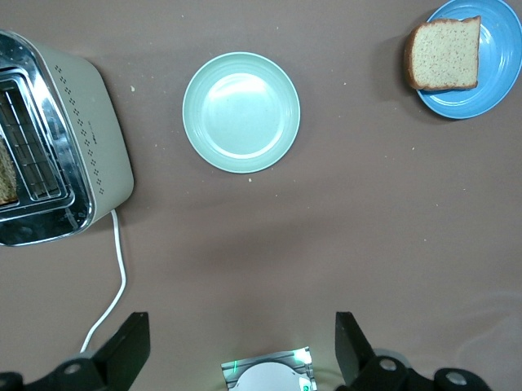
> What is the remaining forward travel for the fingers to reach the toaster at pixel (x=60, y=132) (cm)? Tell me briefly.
21.9 centimeters from the fingertips.
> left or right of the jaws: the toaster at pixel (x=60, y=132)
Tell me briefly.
Left.
